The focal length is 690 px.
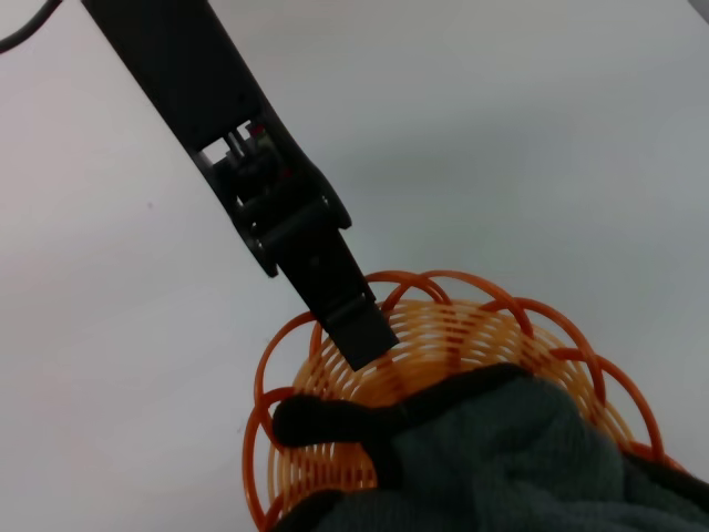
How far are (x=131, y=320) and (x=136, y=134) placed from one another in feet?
0.32

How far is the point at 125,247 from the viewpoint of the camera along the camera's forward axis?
0.34m

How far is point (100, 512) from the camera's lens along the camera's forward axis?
301 millimetres

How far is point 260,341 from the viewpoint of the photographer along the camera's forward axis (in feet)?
1.04

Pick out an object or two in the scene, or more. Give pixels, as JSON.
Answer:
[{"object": "basket", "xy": [443, 334]}]

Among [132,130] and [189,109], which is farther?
[132,130]

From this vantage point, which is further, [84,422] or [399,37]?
[399,37]

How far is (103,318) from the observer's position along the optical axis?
32.7 centimetres

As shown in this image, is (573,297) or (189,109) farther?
(573,297)

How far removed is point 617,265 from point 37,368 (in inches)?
10.92

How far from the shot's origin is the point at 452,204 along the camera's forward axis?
346 mm

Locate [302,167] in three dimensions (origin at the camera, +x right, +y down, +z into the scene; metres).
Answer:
(-0.008, -0.021, 0.156)

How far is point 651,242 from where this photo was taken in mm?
334

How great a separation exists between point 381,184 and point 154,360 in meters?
0.14

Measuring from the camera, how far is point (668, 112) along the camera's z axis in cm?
35.5

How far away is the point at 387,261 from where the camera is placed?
33.9 centimetres

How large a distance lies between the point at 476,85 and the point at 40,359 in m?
0.26

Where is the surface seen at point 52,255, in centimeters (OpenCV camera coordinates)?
(-13.8, -0.2, 33.7)
